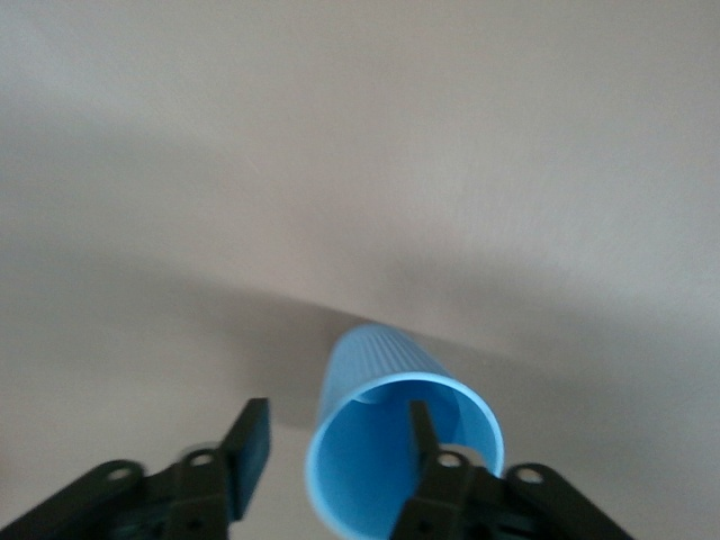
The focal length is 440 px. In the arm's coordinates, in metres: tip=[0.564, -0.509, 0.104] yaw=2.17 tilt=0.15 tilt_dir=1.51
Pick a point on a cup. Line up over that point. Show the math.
Cup: pixel (383, 372)
Spot straight below the gripper: (330, 388)
Gap right in the picture ≈ 0.020 m
Gap up in the picture ≈ 0.020 m
Picture right, in the arm's axes = (cos(yaw), sin(yaw)) = (cos(2.17), sin(2.17)) = (-0.564, 0.826)
Picture up, in the arm's axes = (-sin(yaw), cos(yaw)) = (-0.826, -0.564)
Move = gap right × picture right + gap up × picture up = 0.020 × (-0.564, 0.826) + 0.020 × (-0.826, -0.564) = (-0.028, 0.005) m
Goal = tip + move = (0.564, -0.509) + (-0.028, 0.005) = (0.536, -0.504) m
Length of the move = √((-0.028)² + 0.005²) = 0.028 m
Lined up before moving (within 0.02 m)? 0.028 ≥ 0.02, so no
